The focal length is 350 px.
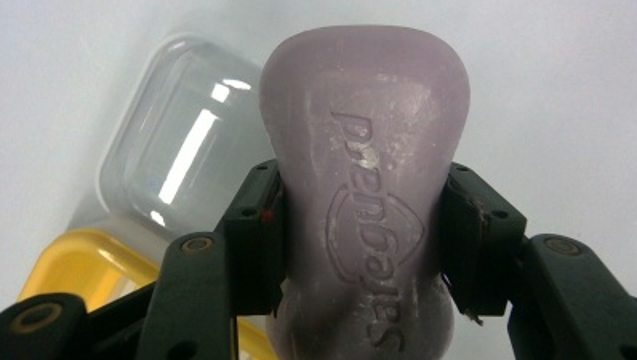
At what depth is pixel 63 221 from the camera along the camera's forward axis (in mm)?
186

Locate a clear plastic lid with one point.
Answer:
[183, 144]

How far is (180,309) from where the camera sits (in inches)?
2.11

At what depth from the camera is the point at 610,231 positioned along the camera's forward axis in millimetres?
164

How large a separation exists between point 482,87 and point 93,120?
0.19 meters

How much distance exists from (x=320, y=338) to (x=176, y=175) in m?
0.13

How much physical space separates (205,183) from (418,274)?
12.8 centimetres

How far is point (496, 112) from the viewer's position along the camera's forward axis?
160 mm

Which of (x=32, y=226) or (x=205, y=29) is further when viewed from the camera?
(x=32, y=226)

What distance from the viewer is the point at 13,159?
182 mm

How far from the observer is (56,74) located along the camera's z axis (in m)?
0.17

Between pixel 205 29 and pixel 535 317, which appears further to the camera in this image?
pixel 205 29

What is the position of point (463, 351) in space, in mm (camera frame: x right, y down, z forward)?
(76, 90, 180)

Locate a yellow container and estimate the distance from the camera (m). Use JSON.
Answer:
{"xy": [84, 268], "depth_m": 0.163}

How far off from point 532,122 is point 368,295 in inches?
5.26

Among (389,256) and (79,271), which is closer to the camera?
(389,256)

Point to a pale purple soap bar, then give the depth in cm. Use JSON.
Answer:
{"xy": [364, 183], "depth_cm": 7.4}

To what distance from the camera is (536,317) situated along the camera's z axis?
0.06 metres

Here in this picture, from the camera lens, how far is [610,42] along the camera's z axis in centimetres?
15.2

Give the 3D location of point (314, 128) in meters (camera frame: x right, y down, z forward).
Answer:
(-0.001, -0.011, 0.076)
